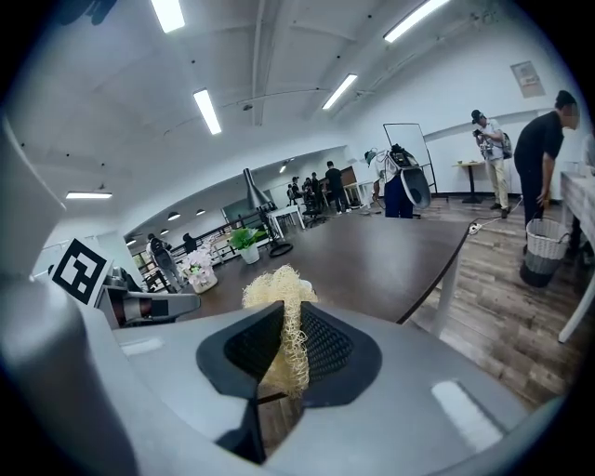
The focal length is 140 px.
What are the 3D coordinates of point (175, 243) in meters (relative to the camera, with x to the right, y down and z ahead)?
(-4.208, 0.297, 4.032)

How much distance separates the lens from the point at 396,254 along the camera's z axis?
1.151 feet

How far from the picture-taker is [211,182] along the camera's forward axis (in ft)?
10.88

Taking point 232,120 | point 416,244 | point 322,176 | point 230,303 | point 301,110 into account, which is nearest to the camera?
point 416,244

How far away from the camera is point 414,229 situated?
42.6 cm

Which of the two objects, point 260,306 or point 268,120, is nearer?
point 260,306

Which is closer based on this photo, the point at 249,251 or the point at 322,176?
the point at 249,251

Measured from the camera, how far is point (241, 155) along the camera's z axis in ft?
11.24

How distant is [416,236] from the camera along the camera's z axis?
1.237 ft

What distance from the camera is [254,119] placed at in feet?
9.83

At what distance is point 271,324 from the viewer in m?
0.09

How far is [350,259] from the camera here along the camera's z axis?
42.2 centimetres

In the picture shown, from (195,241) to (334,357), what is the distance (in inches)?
147.93

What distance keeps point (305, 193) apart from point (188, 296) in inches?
179.74

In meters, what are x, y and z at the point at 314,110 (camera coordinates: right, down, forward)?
(0.537, -3.550, 3.223)

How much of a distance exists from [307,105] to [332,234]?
425.1cm

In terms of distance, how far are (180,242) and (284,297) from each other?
18.475 feet

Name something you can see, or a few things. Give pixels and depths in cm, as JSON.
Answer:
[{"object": "sponge", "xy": [280, 284], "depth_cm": 11.9}]
